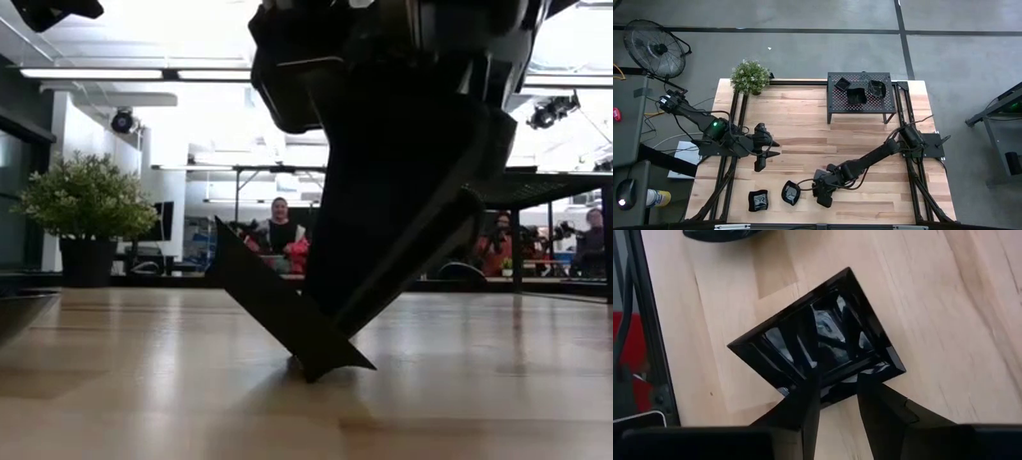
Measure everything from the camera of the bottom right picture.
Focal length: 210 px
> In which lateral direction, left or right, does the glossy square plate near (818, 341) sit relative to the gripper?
left
